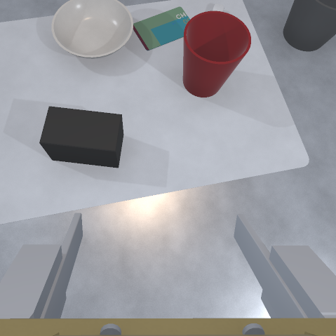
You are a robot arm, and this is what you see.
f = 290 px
camera depth of the cup at <212, 45> (cm): 37.4
jaws-to-bowl at <92, 27> translation (cm; positive means right and up and forward): -7.5, 11.6, 35.1
three-part gripper move to the card at <161, 28> (cm; count right and up and forward as positive): 2.7, 11.6, 35.6
range to the block at <82, 136> from gripper tips (cm): 19.6
lateral and vertical TCP move to the cup at <212, 45> (cm; use signs: + is right and up): 8.9, 9.0
